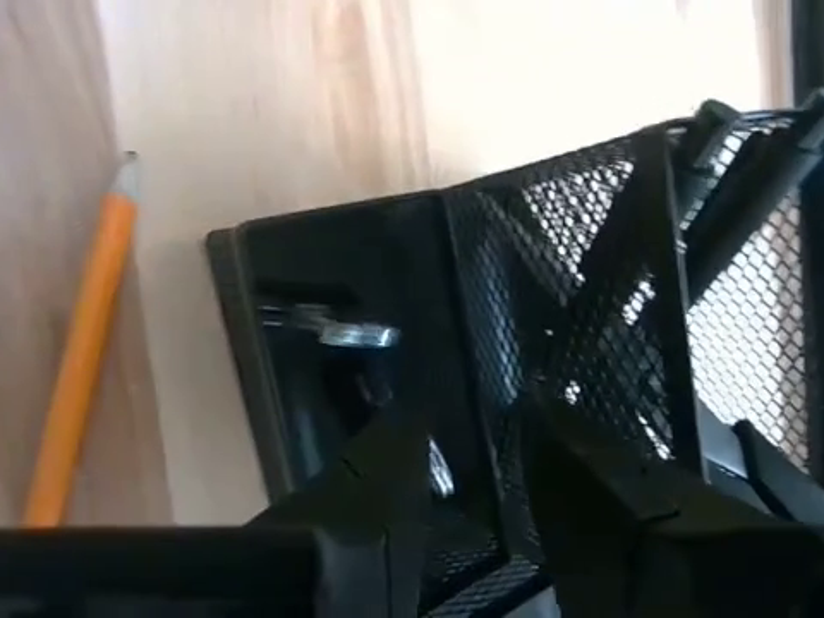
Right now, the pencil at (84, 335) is 9.2 centimeters from the gripper tips.
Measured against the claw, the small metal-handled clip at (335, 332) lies left.
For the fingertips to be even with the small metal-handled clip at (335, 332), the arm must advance 4.6 centimeters.
